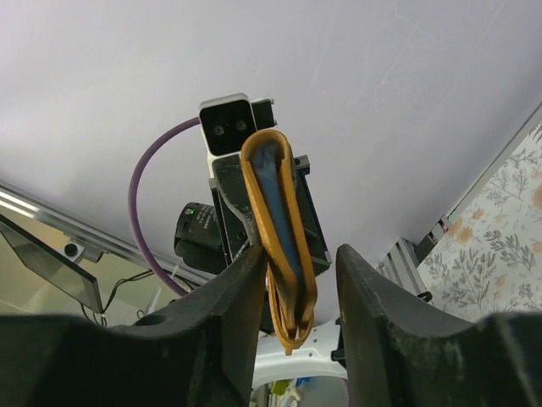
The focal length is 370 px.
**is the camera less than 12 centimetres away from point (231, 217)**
No

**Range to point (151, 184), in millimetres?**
~721 millimetres

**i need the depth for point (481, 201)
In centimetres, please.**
~54.9 centimetres

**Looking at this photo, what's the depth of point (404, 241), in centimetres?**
~72.6 centimetres

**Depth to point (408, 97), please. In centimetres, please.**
~61.3 centimetres

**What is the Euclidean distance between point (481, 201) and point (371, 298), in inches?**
~21.9 inches

